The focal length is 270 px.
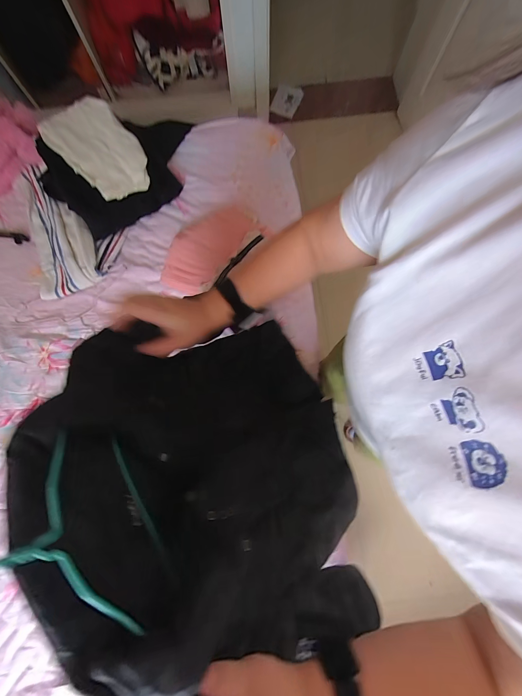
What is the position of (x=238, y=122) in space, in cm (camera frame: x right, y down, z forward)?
(-8.1, -80.0, 96.8)

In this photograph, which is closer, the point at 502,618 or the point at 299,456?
the point at 502,618

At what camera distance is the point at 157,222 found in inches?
35.41

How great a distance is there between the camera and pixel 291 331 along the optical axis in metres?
0.81

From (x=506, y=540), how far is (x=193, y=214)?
3.263 feet

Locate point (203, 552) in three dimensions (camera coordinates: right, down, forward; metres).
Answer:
(-0.061, 0.218, 0.291)

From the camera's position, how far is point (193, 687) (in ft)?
0.66

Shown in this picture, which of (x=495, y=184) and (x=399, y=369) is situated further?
(x=399, y=369)

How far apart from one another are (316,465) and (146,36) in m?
1.94

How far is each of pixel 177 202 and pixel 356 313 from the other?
0.85m

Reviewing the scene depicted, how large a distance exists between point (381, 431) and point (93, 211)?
95.1cm

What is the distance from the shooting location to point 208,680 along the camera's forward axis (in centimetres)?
21.5

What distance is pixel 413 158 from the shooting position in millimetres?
202

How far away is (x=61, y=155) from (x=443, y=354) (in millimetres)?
1044

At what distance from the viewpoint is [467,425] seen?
0.658 feet

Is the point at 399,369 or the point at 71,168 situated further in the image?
the point at 71,168

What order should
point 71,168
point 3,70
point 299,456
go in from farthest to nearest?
point 3,70 > point 71,168 > point 299,456

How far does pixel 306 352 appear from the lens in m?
0.80

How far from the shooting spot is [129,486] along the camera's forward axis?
0.999 feet

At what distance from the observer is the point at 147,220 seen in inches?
35.24

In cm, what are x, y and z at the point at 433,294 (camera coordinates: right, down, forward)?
(13.3, -4.1, 21.1)

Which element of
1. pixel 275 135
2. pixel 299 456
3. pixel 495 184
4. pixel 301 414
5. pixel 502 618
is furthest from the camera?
pixel 275 135

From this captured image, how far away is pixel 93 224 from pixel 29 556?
900 millimetres
